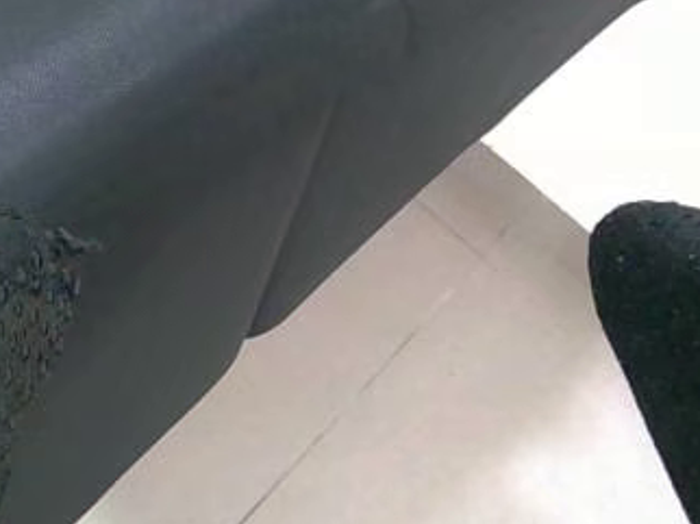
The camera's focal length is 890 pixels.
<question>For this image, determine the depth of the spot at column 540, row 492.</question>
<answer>about 35.5 inches</answer>
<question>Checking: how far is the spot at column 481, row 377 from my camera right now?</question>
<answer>about 36.8 inches</answer>
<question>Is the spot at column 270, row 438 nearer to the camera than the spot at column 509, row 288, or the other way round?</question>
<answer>the spot at column 270, row 438</answer>
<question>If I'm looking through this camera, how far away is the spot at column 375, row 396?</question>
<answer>about 34.7 inches</answer>
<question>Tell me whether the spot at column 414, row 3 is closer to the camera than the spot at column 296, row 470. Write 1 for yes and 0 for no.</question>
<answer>1</answer>
